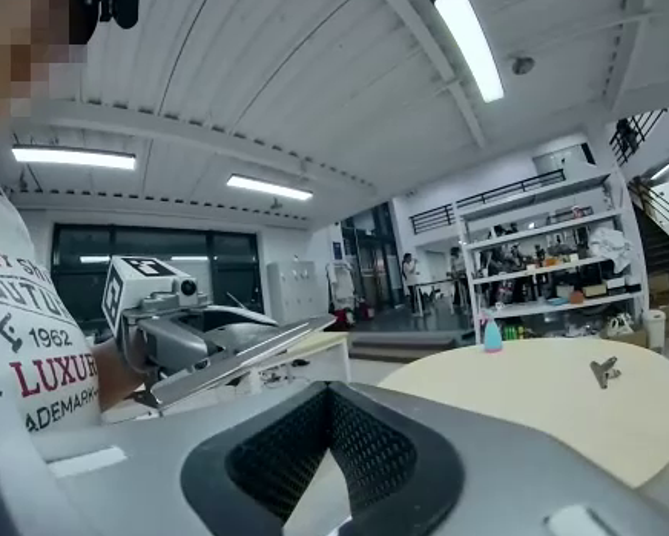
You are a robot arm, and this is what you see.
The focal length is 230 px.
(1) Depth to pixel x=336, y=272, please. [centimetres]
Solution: ~495.5 cm
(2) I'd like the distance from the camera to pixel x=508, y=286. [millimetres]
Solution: ~2590 mm
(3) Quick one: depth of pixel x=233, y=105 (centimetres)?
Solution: ~167.4 cm
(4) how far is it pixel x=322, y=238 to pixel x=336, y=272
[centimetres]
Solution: ~79.3 cm
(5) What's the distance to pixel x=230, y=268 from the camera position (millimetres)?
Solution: ~3939 mm
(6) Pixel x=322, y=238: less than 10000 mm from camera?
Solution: yes
